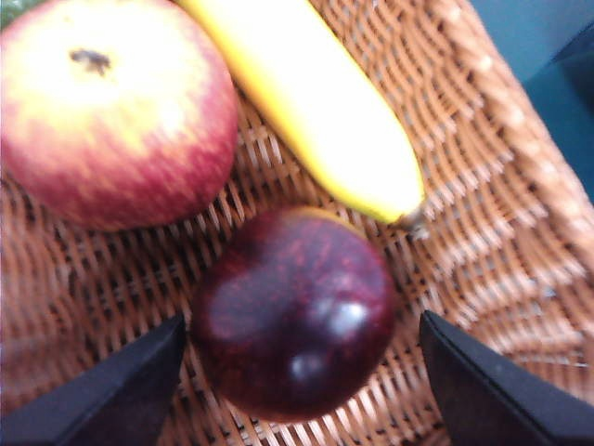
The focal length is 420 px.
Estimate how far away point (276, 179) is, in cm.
17.7
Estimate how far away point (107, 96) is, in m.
0.11
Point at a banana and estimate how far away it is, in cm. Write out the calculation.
Position in the image: (316, 103)
Opposite edges: (272, 126), (356, 61)
Apparent size = √((356 − 272)² + (126 − 61)²) = 106 px
Physical size ≈ 3.8 cm
Depth = focal length × physical size ÷ apparent size = 420 × 3.8 ÷ 106 = 15.1 cm
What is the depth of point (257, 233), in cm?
11.5
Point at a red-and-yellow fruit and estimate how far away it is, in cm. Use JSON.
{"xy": [112, 103], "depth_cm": 10.6}
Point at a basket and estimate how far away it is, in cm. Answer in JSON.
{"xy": [501, 186], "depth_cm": 13.9}
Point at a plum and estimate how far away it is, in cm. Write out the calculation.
Position in the image: (295, 311)
Opposite edges: (230, 402), (357, 231)
Apparent size = √((357 − 230)² + (402 − 231)²) = 213 px
Physical size ≈ 5.6 cm
Depth = focal length × physical size ÷ apparent size = 420 × 5.6 ÷ 213 = 11.0 cm
